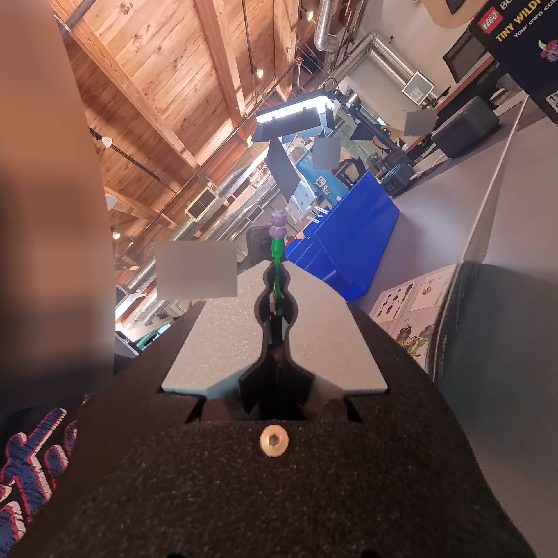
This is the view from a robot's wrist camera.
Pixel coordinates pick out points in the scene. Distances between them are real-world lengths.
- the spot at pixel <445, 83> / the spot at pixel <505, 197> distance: 588 cm.
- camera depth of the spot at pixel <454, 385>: 12 cm.
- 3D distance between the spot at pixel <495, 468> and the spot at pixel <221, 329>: 11 cm.
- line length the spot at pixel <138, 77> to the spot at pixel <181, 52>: 63 cm.
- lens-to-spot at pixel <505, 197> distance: 21 cm.
